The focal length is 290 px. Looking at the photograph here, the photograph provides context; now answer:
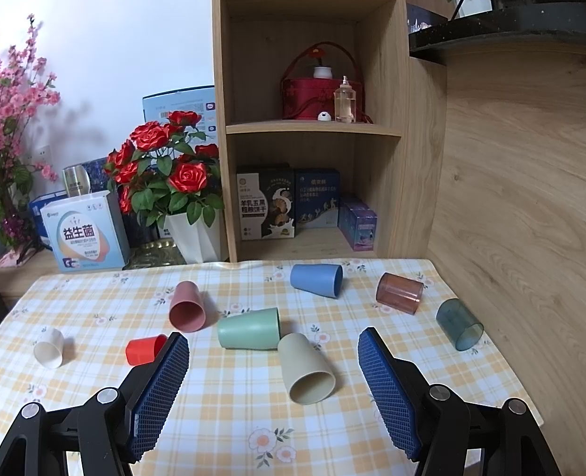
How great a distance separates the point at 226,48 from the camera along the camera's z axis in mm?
571

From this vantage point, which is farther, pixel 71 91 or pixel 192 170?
pixel 71 91

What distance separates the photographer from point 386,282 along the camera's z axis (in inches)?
23.29

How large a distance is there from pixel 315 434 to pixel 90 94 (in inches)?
48.05

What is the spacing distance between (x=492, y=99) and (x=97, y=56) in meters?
1.209

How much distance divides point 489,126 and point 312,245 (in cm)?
62.5

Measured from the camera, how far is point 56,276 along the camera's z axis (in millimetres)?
684

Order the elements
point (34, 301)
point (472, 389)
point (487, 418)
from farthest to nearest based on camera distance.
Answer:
point (34, 301)
point (472, 389)
point (487, 418)

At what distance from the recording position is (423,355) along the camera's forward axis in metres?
0.470

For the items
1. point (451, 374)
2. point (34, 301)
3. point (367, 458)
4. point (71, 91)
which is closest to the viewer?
point (367, 458)

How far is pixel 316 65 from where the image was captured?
80.8cm

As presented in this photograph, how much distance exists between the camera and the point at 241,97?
873 millimetres

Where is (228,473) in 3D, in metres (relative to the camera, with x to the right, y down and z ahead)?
(-0.077, 0.300, 0.274)

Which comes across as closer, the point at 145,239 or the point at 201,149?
the point at 201,149

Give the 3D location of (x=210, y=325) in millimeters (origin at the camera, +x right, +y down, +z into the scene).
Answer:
(-163, 172, 540)

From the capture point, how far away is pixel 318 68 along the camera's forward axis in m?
0.764

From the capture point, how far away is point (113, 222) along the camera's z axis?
73.7 centimetres

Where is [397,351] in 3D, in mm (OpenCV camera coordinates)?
(196, 203, 481)

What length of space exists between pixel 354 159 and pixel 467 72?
540 mm

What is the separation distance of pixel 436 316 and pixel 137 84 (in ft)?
3.714

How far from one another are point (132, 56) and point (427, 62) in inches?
36.52

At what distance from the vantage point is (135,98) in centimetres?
83.6

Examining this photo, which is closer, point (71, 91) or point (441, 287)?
point (441, 287)
